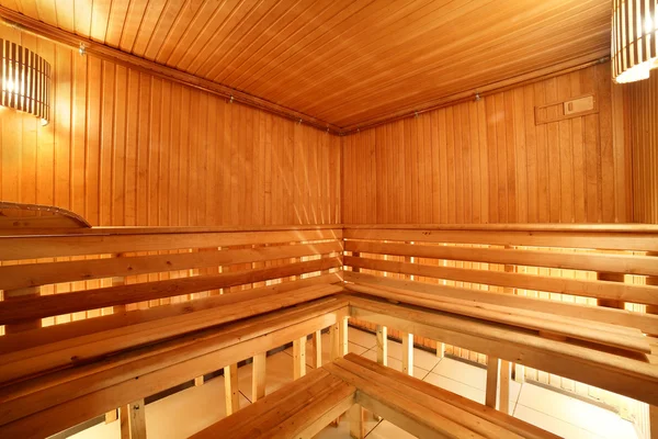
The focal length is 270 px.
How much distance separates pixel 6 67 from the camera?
6.01 ft

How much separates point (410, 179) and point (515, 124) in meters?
1.41

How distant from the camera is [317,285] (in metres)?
2.99

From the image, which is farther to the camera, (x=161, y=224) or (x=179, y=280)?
(x=161, y=224)

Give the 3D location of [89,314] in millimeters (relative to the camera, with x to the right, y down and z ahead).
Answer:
(-2224, 880, 2500)

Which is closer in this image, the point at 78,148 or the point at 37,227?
the point at 37,227

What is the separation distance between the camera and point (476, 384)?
120 inches

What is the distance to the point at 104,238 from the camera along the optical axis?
1786 millimetres

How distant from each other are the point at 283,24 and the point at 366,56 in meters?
0.89

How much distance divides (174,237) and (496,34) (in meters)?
3.24

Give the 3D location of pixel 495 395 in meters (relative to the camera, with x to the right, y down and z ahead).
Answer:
(1.16, 1.23, 1.88)

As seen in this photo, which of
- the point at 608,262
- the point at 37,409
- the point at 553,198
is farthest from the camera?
the point at 553,198

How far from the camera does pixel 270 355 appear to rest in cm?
381

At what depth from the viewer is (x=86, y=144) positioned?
97.7 inches

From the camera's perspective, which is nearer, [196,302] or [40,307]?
[40,307]

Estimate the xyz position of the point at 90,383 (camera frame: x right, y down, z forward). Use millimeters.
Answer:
(-1163, 799, 1313)

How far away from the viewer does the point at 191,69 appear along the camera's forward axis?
293 centimetres

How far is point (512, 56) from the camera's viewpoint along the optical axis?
2.73m

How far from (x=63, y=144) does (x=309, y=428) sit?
3029mm

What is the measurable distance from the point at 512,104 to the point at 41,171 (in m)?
4.82

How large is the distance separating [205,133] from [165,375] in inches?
103

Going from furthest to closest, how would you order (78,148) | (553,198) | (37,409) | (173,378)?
(553,198), (78,148), (173,378), (37,409)

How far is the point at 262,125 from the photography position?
3752 mm
